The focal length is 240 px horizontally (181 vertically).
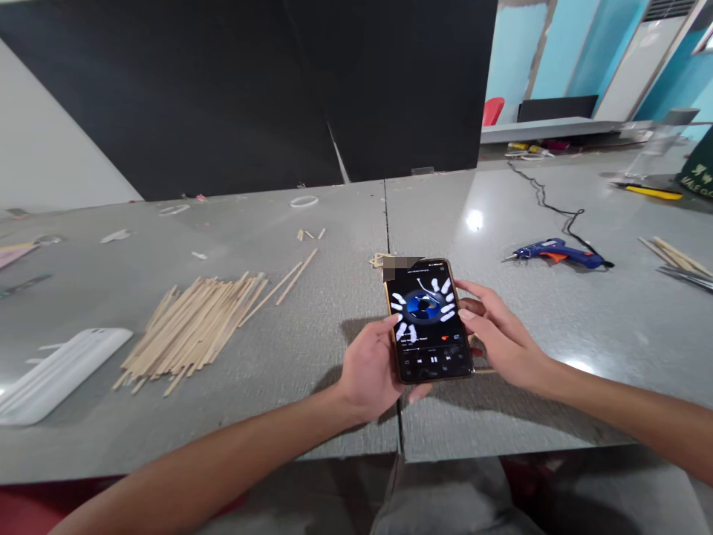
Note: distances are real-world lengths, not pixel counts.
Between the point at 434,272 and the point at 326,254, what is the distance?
0.32m

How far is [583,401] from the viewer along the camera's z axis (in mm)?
179

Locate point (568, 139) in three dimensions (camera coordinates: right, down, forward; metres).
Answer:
(0.859, -0.694, 0.831)

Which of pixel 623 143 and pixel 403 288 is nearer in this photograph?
pixel 403 288

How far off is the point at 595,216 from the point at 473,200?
11.27 inches

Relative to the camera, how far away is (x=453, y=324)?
0.24 meters

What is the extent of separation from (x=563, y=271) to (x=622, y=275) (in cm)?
9.0

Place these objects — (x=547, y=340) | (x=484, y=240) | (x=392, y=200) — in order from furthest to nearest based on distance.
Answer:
(x=392, y=200)
(x=484, y=240)
(x=547, y=340)

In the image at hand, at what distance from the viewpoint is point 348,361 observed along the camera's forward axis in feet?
0.74

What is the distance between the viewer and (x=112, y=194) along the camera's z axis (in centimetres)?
111.1

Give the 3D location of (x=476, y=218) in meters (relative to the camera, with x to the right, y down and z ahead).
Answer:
(0.290, -0.159, 0.541)

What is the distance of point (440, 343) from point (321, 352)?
181 mm

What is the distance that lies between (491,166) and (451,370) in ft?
3.00

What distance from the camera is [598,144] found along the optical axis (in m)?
0.77

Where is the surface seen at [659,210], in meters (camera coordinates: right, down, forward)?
(0.689, -0.175, 0.425)

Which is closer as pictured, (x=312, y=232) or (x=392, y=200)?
(x=312, y=232)

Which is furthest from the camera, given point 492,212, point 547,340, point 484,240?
point 492,212

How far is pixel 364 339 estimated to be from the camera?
0.23 m

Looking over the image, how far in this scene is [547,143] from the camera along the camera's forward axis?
84.6 cm

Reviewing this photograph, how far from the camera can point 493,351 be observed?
0.20 m

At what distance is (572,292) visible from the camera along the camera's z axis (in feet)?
1.06

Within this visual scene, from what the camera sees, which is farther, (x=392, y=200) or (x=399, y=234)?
(x=392, y=200)

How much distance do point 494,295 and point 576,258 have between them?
0.893 ft
